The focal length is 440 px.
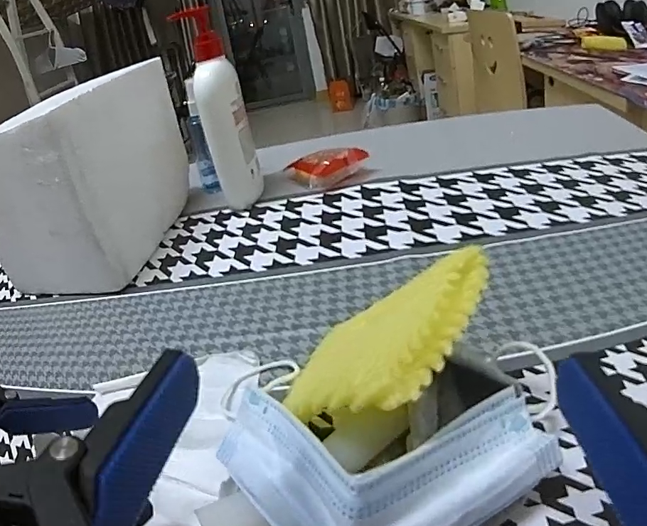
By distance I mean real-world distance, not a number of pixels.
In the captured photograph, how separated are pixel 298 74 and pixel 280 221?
12.306 feet

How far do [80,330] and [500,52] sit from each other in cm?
108.0

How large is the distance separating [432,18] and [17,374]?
2324mm

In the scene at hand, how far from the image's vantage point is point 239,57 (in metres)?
3.658

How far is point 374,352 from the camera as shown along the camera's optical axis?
0.468 ft

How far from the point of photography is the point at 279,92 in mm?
3839

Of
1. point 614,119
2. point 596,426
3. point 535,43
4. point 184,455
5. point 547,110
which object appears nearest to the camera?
point 596,426

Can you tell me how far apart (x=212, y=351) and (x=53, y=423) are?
0.111m

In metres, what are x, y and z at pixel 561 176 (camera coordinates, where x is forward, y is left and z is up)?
(0.350, -0.215, 0.077)

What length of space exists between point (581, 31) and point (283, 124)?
8.571 ft

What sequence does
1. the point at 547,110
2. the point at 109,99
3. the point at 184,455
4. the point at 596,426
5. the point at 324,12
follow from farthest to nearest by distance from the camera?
the point at 324,12, the point at 547,110, the point at 109,99, the point at 184,455, the point at 596,426

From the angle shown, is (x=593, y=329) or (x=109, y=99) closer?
(x=593, y=329)

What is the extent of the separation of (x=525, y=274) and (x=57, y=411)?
11.12 inches

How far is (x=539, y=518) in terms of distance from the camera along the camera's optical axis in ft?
0.446

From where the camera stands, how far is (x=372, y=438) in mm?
135

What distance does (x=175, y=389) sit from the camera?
10.1 cm

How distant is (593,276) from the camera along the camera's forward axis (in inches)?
9.40

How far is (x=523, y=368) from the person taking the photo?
0.200 meters

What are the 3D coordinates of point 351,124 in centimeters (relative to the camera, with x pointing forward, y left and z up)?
(296.8, -18.7, 97.7)

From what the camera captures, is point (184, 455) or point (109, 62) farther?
point (109, 62)

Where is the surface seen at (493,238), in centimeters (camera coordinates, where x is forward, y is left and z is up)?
(29.7, -12.2, 1.7)

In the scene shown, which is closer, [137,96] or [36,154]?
[36,154]

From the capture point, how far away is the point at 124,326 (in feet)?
0.988
